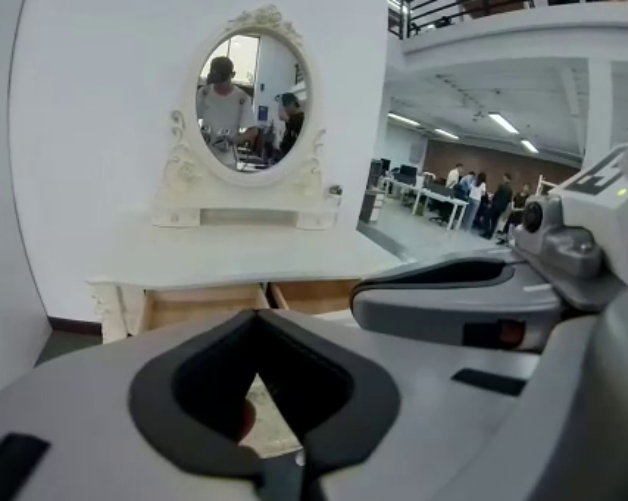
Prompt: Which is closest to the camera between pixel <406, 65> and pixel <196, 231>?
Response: Pixel <196, 231>

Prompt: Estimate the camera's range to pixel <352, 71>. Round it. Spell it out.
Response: Eighty-three centimetres

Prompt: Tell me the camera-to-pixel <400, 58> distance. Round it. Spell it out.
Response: Two hundred fifty-nine centimetres

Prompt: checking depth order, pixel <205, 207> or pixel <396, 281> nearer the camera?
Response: Pixel <396, 281>

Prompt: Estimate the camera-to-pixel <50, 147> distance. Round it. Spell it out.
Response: Forty centimetres

